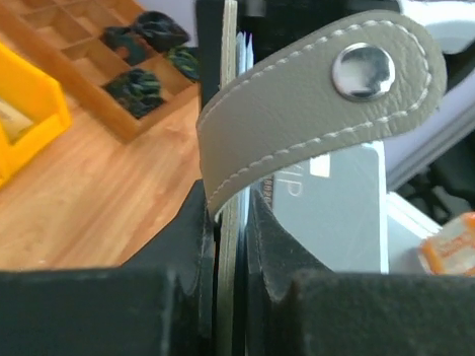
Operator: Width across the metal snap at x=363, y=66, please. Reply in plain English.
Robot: The real width of the metal snap at x=363, y=66 is roughly 11 mm.
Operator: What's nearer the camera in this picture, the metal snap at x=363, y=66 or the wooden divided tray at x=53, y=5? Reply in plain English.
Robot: Of the metal snap at x=363, y=66 and the wooden divided tray at x=53, y=5, the lower depth value goes to the metal snap.
